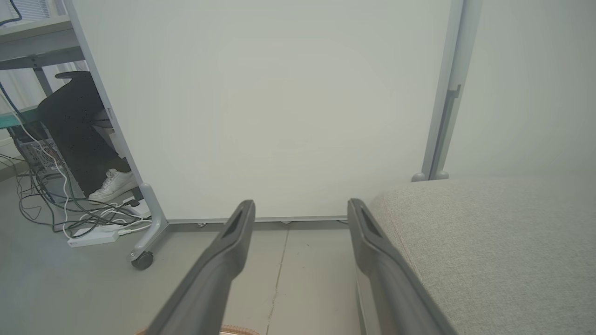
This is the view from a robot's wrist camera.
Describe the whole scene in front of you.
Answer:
My two gripper fingers point forward over a pale floor with a crack running through it, toward a large white panel on a wheeled frame. On the left, someone's leg in dark trousers and a light shoe shows near a desk and a tangle of cables. A light grey, fabric-like surface fills the lower right.
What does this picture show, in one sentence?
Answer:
It shows a gripper facing a big white panel on wheels, with a person's leg and loose cables on the left and a grey textured surface on the right.
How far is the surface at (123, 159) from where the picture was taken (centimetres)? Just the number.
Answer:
134.3
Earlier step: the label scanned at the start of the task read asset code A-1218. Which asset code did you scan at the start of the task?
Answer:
A-1218
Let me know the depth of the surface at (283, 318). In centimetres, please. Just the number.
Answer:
61.7
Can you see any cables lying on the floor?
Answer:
Yes, on the left.
